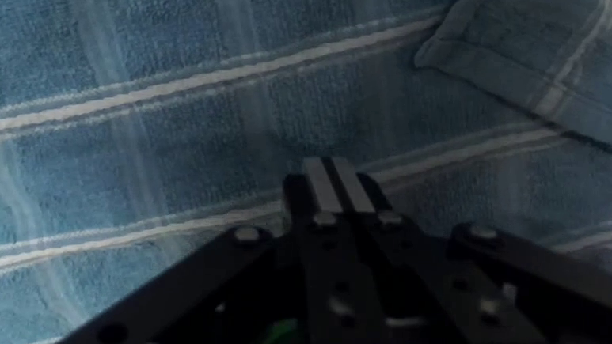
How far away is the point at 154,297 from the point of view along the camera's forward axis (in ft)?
0.32

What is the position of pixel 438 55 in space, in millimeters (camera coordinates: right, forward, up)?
(48, 208, 44)

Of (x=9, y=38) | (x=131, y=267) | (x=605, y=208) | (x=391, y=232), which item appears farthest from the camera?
(x=605, y=208)

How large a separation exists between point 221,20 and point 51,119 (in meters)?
0.07

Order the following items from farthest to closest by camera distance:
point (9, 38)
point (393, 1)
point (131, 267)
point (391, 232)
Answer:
point (131, 267) → point (393, 1) → point (9, 38) → point (391, 232)

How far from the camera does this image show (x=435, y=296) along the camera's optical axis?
0.330ft

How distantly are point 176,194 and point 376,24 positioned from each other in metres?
0.10

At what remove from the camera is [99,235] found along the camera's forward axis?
21.4 cm

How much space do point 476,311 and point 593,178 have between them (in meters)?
0.18

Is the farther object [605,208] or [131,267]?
[605,208]

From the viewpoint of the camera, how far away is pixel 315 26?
201 millimetres

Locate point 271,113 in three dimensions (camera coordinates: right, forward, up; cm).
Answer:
(-1.4, 21.3, 2.3)

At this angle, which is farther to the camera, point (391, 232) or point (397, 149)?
point (397, 149)

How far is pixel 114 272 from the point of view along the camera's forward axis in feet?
0.73

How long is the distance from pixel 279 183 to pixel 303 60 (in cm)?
5.0

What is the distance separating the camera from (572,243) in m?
0.27

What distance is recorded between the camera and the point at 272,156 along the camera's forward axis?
0.717 feet

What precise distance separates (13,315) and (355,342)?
0.20 metres

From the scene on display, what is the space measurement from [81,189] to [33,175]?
19 millimetres

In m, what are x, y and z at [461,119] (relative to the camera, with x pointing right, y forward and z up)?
(0.061, 0.230, 0.022)

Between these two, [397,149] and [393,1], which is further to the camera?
[397,149]

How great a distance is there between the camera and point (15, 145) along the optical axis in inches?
7.63

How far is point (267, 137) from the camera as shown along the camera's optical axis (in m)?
0.22
